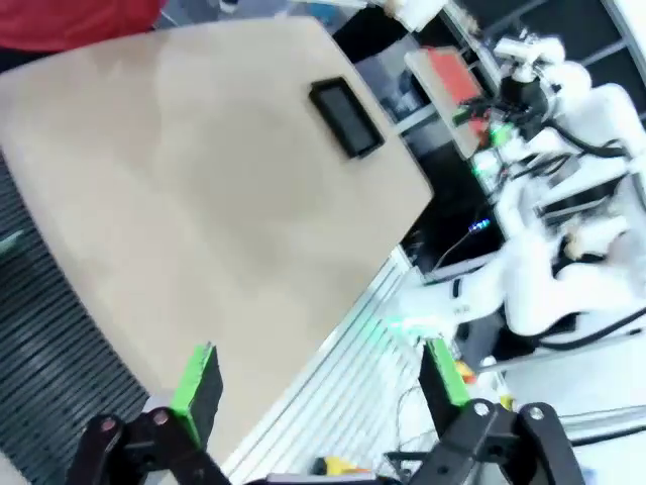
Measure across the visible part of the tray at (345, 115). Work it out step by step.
Actual size ~ 19.0 cm
Edge pixels: (321, 80), (369, 153)
Size in pixels = sqrt((369 - 321)**2 + (153 - 80)**2) = 87 px
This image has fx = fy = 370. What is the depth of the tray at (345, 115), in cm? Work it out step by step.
Distance = focal length * actual size / size in pixels = 370 * 19.0 / 87 = 80.8 cm
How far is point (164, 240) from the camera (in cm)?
43.2
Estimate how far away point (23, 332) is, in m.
0.27
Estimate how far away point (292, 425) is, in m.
0.64
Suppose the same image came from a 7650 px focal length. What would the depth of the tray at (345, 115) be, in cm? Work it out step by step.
Distance = focal length * actual size / size in pixels = 7650 * 19.0 / 87 = 1670.7 cm
